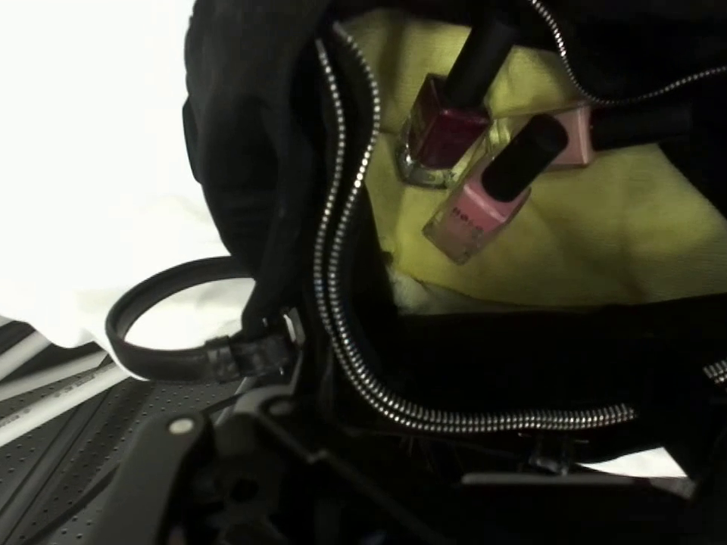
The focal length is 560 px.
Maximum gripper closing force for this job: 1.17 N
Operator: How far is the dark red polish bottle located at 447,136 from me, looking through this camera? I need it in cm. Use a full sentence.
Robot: In this image, the depth of the dark red polish bottle located at 447,136 is roughly 24.1 centimeters.
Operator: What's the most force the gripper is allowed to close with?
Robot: 1.17 N
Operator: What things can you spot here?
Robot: Black bag, zips, buckled strap, three nail polish bottles, yellow fabric, white tubes
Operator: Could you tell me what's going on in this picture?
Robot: An open black bag with metal zips and a yellow interior holds three small bottles of nail polish, seen from above with part of a gripper at the bottom.
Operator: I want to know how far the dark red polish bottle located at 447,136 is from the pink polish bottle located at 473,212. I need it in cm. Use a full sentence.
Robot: The direct distance between the dark red polish bottle located at 447,136 and the pink polish bottle located at 473,212 works out to 3.5 centimeters.
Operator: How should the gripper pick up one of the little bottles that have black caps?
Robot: Grip it gently but firmly around its body or cap and lift it straight up, clear of the zip.
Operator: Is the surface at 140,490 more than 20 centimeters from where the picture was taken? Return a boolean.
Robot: False
